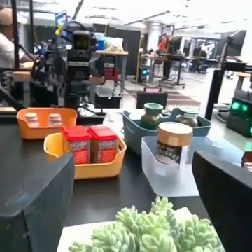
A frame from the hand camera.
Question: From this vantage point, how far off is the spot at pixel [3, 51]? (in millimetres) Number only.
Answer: 2045

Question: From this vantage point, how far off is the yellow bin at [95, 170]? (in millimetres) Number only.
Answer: 420

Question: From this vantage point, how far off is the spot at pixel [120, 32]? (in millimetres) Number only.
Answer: 4762

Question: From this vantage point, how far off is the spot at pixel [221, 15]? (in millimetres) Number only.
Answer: 4444

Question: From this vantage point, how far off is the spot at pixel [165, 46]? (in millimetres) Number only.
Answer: 4938

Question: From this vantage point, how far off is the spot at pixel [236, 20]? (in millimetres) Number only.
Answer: 4339

